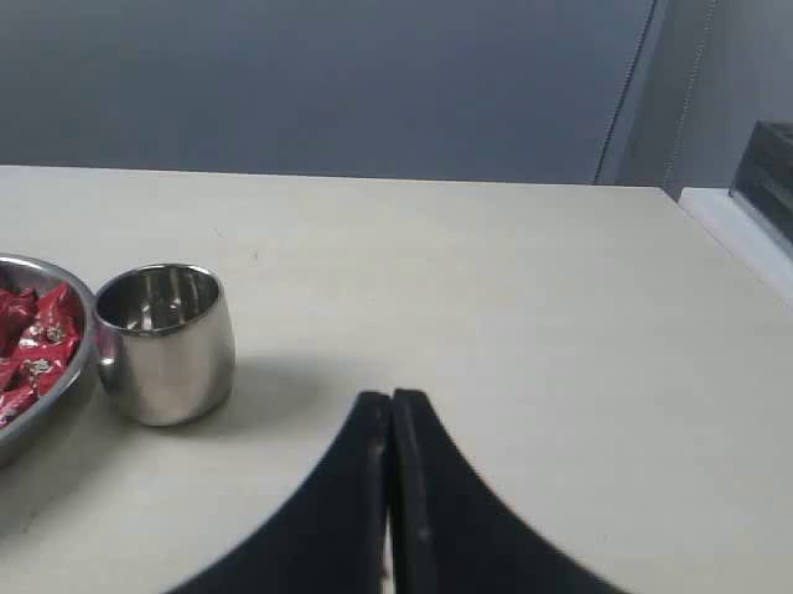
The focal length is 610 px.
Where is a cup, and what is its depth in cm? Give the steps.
Location: (164, 348)
Edge pixels: (163, 264), (170, 426)
Size in the image = sqrt((170 - 163)^2 + (426 - 264)^2) = 162 px
Physical size: about 9.3 cm
Depth = focal length * physical size / size in the image = 610 * 9.3 / 162 = 35.0 cm
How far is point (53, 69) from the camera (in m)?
0.844
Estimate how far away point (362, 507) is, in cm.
7.6
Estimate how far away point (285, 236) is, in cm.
55.2
